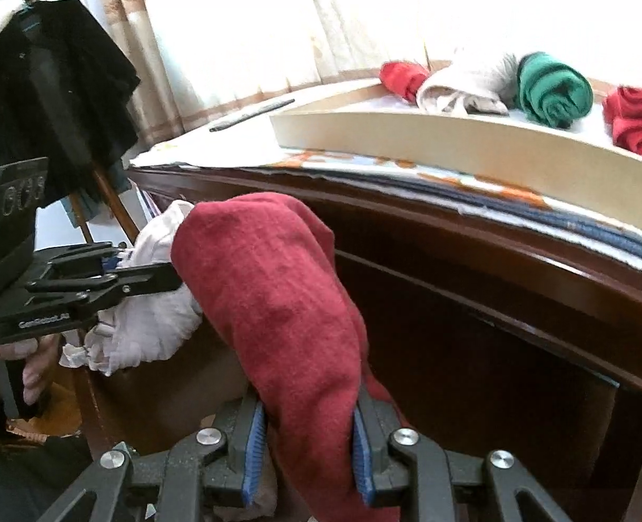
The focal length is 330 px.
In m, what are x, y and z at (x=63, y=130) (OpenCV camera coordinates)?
(-0.861, -0.478, 0.791)

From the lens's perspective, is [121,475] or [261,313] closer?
[121,475]

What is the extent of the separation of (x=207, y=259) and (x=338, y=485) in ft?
0.270

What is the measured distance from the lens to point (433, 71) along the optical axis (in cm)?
55.4

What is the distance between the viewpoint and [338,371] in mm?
90

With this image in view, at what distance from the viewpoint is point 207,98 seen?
3.529 ft

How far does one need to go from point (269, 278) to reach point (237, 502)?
6.4 cm

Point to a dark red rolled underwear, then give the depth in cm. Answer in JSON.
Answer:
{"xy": [279, 297], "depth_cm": 9.5}

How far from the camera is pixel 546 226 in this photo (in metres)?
0.089

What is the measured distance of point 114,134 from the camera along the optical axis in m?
0.952

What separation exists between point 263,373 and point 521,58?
0.294m

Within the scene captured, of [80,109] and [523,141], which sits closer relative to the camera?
[523,141]

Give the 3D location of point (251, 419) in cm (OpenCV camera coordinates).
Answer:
(-1.9, 4.4, 8.2)

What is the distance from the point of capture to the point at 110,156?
985 millimetres

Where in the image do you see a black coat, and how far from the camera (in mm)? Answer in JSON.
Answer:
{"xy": [58, 87], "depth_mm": 716}

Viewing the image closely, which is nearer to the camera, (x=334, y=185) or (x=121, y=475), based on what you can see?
(x=121, y=475)

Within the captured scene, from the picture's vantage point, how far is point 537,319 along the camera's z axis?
0.098 meters

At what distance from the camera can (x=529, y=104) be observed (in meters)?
0.183

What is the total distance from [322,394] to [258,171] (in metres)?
0.144
